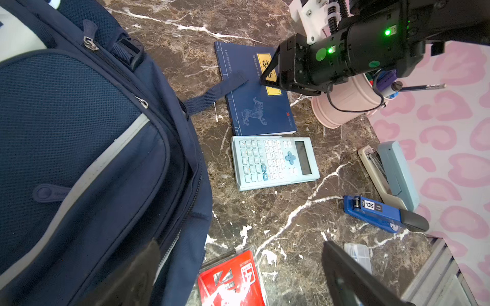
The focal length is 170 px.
1. how far do the fingers have to go forward to get to the red packet at (x=230, y=278)
Use centimeters. Tell me briefly.
7.0 cm or so.
2. To center the red packet at (x=230, y=278) on the gripper's axis, what sideways and vertical motion is required? Use centimeters. Answer in a sentence.
0.9 cm to the left and 15.0 cm down should do it.
